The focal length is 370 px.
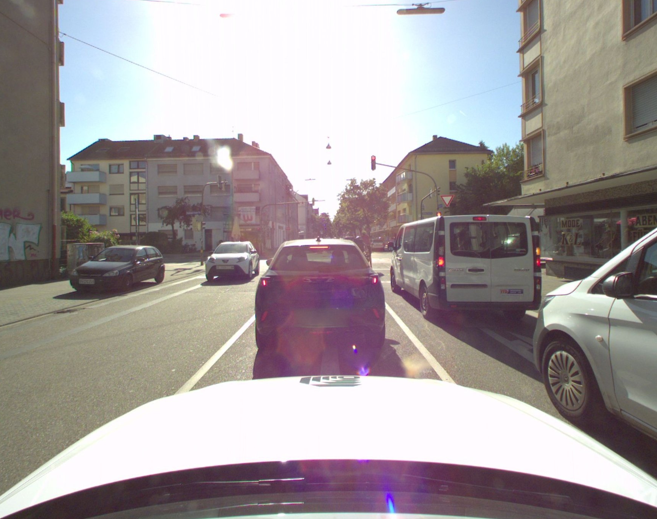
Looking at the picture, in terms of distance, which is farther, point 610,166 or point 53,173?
point 53,173

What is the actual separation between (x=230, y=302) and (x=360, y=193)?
161ft

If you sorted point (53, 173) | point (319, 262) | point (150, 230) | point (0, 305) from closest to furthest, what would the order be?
point (319, 262), point (0, 305), point (53, 173), point (150, 230)

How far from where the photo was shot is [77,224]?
17533mm

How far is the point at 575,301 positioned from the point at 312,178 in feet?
148

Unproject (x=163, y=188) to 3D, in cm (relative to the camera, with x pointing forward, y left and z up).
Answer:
(4707, 2157, 916)

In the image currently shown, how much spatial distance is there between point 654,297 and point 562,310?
0.88 meters

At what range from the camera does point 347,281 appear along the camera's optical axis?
4.78 m

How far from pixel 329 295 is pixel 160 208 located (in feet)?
129

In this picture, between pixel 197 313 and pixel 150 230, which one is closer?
pixel 197 313

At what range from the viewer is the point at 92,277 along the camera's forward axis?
36.5 feet

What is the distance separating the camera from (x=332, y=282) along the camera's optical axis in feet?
15.6

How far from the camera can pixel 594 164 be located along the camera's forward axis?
37.1 feet

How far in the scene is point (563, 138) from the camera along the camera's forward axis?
1266 cm

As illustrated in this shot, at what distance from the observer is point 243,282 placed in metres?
13.4

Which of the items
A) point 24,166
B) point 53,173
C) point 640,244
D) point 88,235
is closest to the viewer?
point 640,244

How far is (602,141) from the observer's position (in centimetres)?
1091

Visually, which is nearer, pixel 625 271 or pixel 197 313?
pixel 625 271

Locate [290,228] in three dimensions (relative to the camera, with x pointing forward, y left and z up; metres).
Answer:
(62.42, 6.64, 5.29)

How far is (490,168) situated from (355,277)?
40182 mm

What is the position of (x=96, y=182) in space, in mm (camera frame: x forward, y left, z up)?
(47044, 30274, 9912)

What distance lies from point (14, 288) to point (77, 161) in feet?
143

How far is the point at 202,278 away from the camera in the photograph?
1565cm
